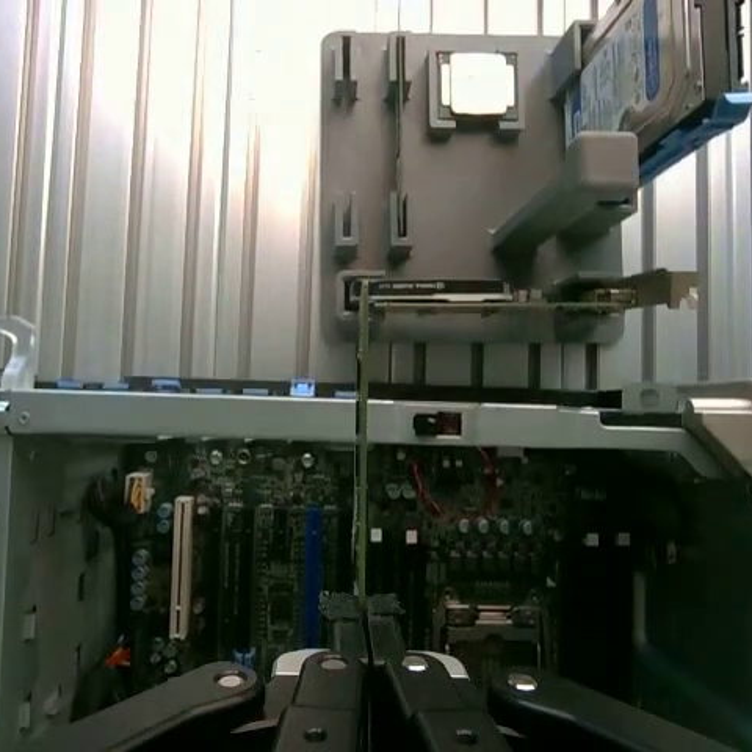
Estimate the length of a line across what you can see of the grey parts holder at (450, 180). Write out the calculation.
Real size ~ 21.6 cm
Opposite edges: (476, 340), (481, 36)
Size in pixels = sqrt((481 - 476)**2 + (340 - 36)**2) = 304 px
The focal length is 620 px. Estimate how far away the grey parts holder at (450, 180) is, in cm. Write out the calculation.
Distance = focal length * real size / size in pixels = 620 * 21.6 / 304 = 44.1 cm
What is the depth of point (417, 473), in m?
0.396
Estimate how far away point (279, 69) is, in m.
0.431
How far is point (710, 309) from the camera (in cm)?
43.0
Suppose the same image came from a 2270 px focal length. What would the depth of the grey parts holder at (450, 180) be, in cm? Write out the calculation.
Distance = focal length * real size / size in pixels = 2270 * 21.6 / 304 = 161.3 cm
